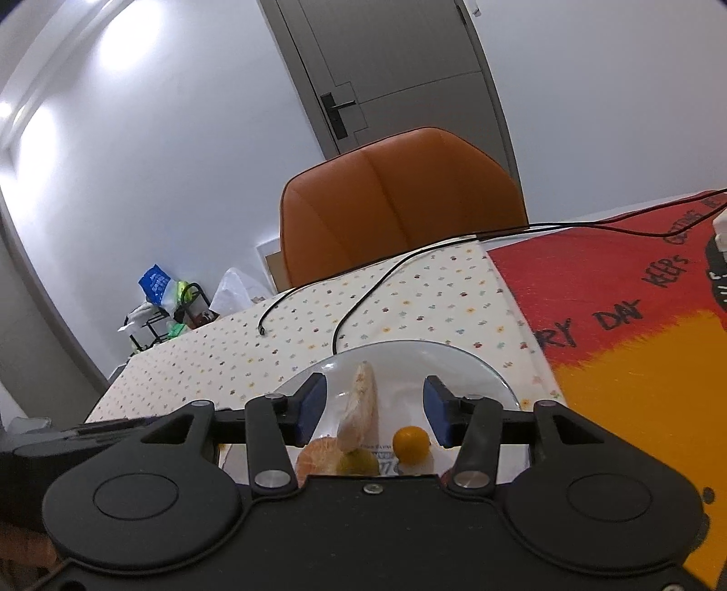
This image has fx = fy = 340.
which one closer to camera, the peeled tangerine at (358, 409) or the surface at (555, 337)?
peeled tangerine at (358, 409)
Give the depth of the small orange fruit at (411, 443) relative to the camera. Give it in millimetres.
196
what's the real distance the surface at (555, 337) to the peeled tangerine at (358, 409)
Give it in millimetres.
175
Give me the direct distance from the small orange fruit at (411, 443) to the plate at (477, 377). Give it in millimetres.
61
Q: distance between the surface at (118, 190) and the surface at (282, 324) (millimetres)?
1907
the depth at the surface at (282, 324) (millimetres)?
444
